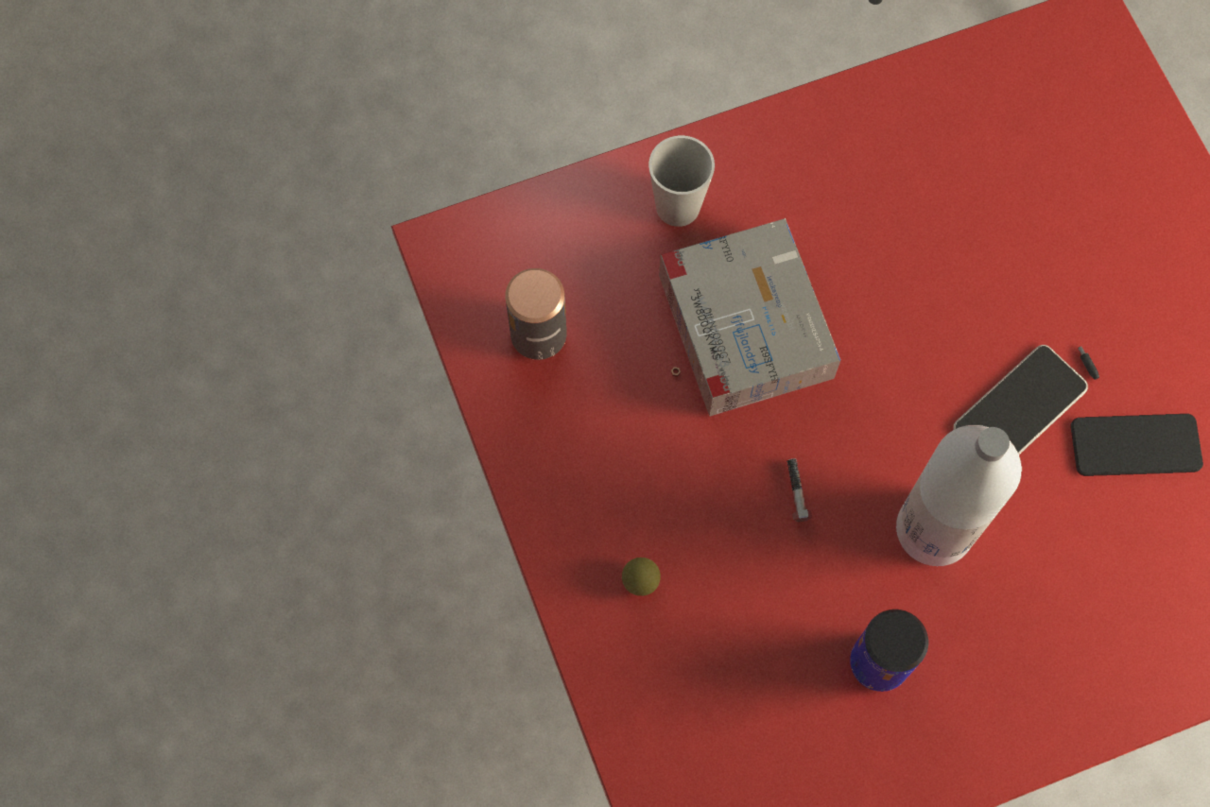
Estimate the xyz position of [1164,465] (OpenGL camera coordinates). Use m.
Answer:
(0.637, -0.071, -1.960)

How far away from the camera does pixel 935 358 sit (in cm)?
201.2

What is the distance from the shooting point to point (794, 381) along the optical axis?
196.5 cm

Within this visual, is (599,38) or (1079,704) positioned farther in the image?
(599,38)

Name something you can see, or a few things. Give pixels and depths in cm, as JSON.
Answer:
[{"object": "phone", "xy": [1028, 398], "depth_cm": 198.7}]

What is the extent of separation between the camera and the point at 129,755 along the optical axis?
2743 mm

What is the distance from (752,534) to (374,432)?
3.729 ft

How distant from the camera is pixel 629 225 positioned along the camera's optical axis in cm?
207.0

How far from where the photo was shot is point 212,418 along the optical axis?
9.627 feet

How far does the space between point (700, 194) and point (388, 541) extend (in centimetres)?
110.3

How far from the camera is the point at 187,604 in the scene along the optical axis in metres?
2.826

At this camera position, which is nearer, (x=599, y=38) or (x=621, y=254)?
(x=621, y=254)

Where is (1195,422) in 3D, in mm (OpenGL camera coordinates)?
(678, -22, -1977)

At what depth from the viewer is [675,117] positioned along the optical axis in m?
3.129

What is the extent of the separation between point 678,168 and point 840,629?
0.575 metres

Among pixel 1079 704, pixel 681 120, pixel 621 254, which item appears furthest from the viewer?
pixel 681 120

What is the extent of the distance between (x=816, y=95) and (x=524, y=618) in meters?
1.081

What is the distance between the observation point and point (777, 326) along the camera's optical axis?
195.9 centimetres
